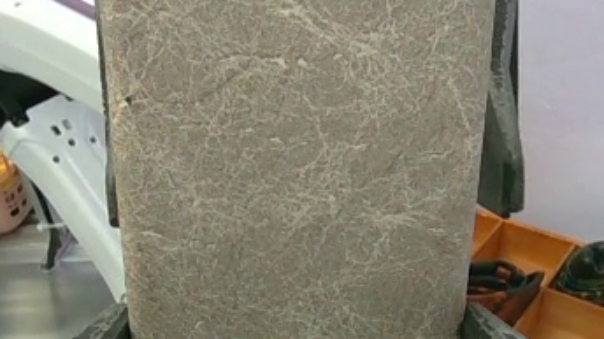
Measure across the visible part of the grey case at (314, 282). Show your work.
True size ≈ 6.2 cm
Edges: (129, 282), (464, 282)
Size in pixels = 464 - 129 = 335 px
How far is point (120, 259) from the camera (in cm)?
52.9
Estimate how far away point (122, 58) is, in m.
0.109
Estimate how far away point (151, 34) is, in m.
0.107
